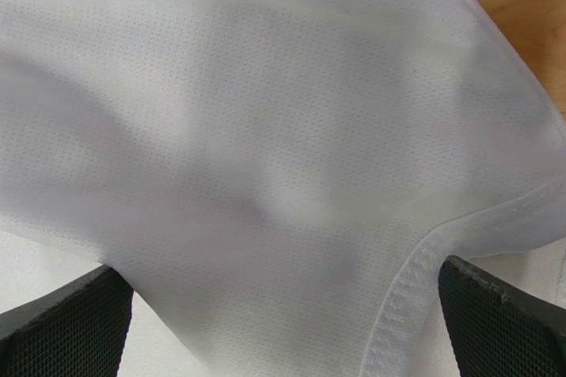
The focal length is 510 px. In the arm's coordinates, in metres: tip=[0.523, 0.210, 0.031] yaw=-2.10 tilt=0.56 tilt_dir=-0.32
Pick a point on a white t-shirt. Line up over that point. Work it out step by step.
White t-shirt: at (222, 104)
Going straight down, the gripper lands at: (289, 257)
Error right in the picture ≈ -0.018 m
Error up in the picture ≈ 0.044 m
Picture right, in the arm's axes = (cos(yaw), sin(yaw)) = (cos(-2.10), sin(-2.10)) = (-0.505, -0.863)
Picture up, in the arm's axes = (-sin(yaw), cos(yaw)) = (0.863, -0.505)
Move = error right · picture right + error up · picture up = -0.018 · (-0.505, -0.863) + 0.044 · (0.863, -0.505) = (0.047, -0.007) m
Target = tip + move = (0.523, 0.210) + (0.047, -0.007) = (0.570, 0.203) m
Length of the move = √(0.047² + (-0.007)²) = 0.048 m
Lined up already (within 0.02 m)? 0.048 ≥ 0.02, so no
